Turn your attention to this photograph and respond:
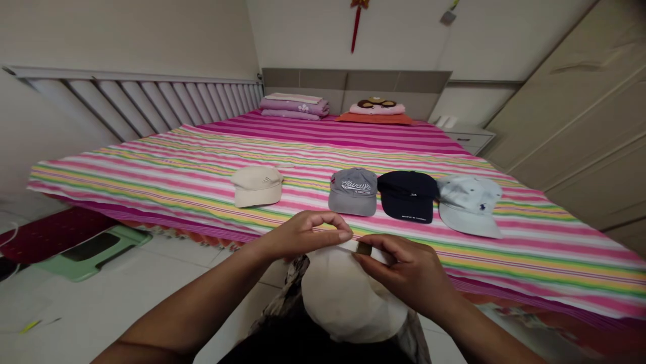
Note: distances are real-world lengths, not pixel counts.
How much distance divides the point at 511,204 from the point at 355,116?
143.1 centimetres

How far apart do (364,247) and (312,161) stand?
2.116ft

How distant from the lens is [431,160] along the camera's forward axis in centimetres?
85.2

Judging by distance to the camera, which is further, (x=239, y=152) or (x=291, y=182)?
(x=239, y=152)

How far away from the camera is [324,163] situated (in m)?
0.772

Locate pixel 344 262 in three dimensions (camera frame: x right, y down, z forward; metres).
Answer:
(0.038, 0.137, 0.208)

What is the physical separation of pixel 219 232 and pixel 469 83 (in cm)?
257.0

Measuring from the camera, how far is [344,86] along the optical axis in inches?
69.34

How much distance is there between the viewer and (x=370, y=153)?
0.901m

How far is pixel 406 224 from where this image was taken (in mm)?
472

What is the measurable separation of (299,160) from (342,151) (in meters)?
0.274

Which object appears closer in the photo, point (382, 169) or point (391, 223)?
point (391, 223)

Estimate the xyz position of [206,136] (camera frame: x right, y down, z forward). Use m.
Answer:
(-0.734, -0.421, 1.067)

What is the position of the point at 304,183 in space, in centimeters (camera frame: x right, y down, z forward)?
(-4.6, -0.1, 63.6)

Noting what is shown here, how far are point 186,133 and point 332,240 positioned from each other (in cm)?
139.5

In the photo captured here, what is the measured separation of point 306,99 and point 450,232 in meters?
1.802

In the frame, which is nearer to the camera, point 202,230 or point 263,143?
point 202,230

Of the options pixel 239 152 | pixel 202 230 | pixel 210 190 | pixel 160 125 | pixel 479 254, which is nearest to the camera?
pixel 479 254

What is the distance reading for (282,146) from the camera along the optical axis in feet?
3.144

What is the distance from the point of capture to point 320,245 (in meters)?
0.173

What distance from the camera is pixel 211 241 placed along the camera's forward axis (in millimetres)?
764

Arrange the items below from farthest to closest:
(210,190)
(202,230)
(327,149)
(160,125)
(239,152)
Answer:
(160,125), (327,149), (239,152), (202,230), (210,190)

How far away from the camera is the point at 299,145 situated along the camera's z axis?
977 mm
